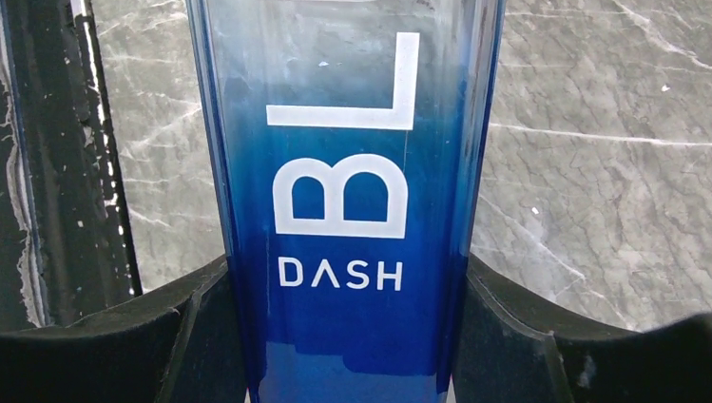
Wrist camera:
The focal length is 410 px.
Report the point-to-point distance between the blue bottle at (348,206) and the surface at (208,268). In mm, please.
44 mm
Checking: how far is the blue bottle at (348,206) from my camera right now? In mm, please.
94 mm
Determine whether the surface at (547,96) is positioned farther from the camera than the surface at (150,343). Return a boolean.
true
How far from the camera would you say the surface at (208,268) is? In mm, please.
111 mm
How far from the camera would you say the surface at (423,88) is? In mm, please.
84 mm
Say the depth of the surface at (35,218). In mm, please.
284 mm
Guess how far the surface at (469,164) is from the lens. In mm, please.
92 mm
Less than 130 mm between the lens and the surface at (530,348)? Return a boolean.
true
